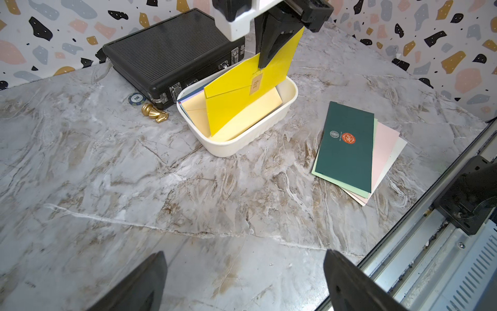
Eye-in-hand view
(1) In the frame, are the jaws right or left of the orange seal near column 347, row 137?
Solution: Left
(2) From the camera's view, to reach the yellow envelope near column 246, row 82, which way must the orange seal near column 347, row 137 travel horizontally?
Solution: Left
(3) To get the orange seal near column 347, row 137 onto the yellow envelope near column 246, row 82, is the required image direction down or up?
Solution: Up
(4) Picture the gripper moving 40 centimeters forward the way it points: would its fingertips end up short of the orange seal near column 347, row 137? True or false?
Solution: False
